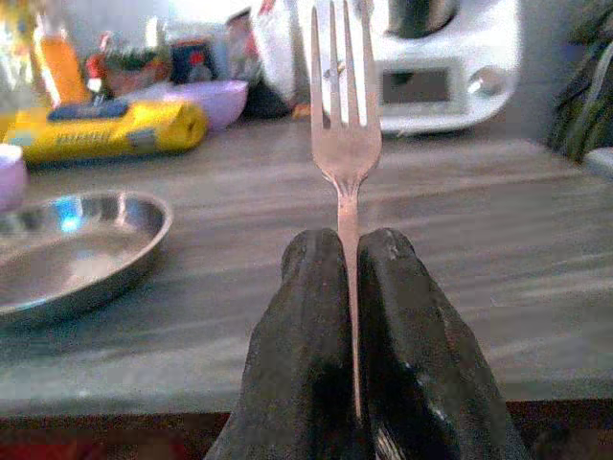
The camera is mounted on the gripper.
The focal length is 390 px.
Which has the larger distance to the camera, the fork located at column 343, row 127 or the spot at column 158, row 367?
The spot at column 158, row 367.
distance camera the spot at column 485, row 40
Approximately 51.9 cm.
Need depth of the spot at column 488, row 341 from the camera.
Approximately 19.3 cm.
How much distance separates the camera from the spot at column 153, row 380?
Approximately 18.5 cm.
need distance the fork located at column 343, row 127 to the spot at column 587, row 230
Approximately 25.5 cm.
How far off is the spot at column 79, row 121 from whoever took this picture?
Approximately 49.5 cm.
